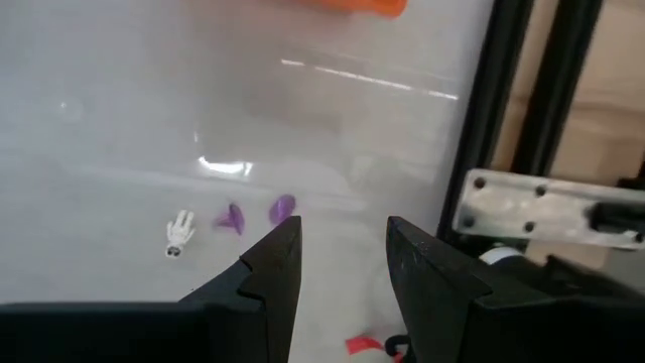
The spot at pixel (602, 164) vs the spot at pixel (143, 179): how much deeper into the scene is the first? Answer in a sentence.
=> My estimate is 5.0 cm.
What's the distance to the spot at pixel (307, 234) from the camera position? Tell me briefly.
=> About 25.0 cm from the camera.
Need depth of the spot at pixel (608, 95) from the camera. Answer in a sentence.
=> The camera is 25.1 cm from the spot at pixel (608, 95).
Depth reading at the spot at pixel (104, 218)? Answer in a sentence.
=> The camera is 22.4 cm from the spot at pixel (104, 218).
